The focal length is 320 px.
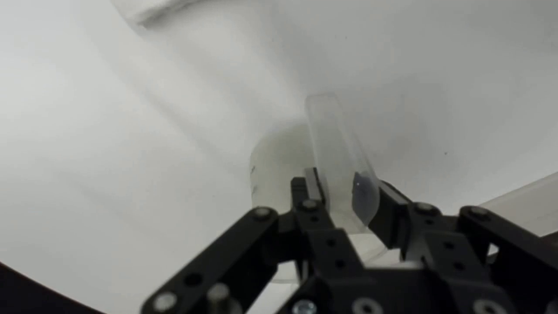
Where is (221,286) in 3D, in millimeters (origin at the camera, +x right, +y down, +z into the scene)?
(-16, 35, 87)

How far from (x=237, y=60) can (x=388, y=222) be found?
0.138 m

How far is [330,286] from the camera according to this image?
0.260 ft

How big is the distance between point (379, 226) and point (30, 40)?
246 mm

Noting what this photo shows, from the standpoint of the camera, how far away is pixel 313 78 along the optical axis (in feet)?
0.698

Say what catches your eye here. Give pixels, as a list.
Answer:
- handle (333, 135)

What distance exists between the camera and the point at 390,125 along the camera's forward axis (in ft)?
0.753

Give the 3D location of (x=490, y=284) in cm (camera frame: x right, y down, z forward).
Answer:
(5.2, 3.1, 7.9)

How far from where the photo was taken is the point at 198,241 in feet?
1.102

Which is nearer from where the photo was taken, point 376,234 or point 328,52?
point 376,234

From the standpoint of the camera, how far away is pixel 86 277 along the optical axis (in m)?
0.399

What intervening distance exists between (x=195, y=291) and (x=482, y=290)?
71mm

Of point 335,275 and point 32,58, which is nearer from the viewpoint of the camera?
point 335,275

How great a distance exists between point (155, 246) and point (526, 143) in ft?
1.151

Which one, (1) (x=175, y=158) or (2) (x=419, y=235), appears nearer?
(2) (x=419, y=235)

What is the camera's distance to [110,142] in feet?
0.854

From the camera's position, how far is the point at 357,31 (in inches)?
7.58

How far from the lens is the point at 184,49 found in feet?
0.683
